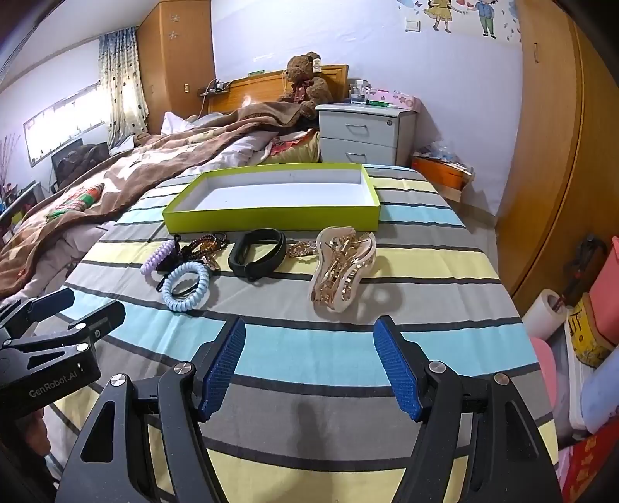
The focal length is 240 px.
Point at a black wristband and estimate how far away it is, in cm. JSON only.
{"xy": [256, 269], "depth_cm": 21.3}
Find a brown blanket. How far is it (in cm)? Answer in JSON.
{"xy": [121, 182], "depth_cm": 73.6}
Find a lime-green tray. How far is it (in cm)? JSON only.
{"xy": [306, 196], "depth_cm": 34.2}
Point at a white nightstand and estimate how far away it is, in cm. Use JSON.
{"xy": [355, 133], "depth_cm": 95.1}
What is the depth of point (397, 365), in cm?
8.3
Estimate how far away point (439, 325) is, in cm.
16.7
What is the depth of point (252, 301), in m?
0.20
